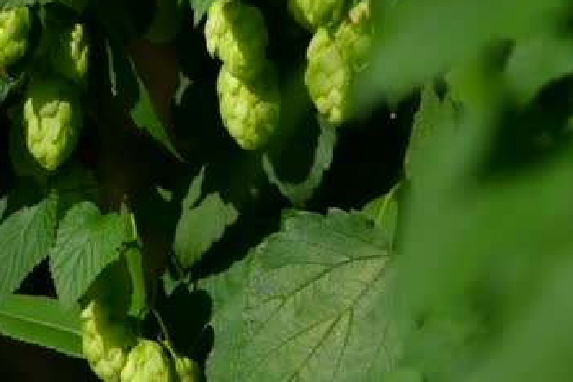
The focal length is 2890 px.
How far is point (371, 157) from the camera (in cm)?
106.9
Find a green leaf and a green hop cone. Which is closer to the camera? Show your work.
Green leaf: pixel (17, 319), depth ≈ 116.8 cm
Green hop cone: pixel (328, 77), depth ≈ 93.3 cm
Compare the depths: 93.3 < 116.8
Closer to the camera: green hop cone
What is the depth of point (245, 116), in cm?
97.7
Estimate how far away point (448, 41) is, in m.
0.56
